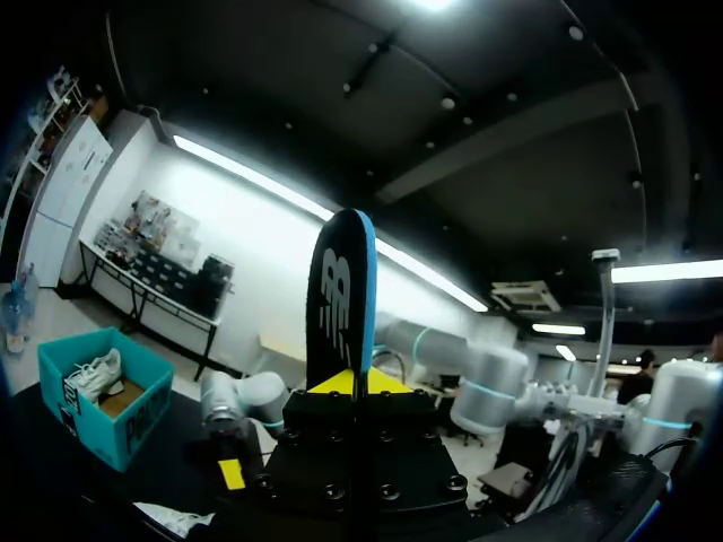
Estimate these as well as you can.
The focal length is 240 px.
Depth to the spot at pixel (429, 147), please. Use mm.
I'd estimate 2018mm.
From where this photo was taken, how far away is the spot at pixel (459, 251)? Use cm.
About 404.0cm.
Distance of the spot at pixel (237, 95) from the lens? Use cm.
Approximately 207.9cm.
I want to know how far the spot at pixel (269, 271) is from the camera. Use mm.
About 2898mm from the camera.
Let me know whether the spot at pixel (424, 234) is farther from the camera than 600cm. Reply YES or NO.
NO.
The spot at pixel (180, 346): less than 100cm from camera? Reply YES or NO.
NO.
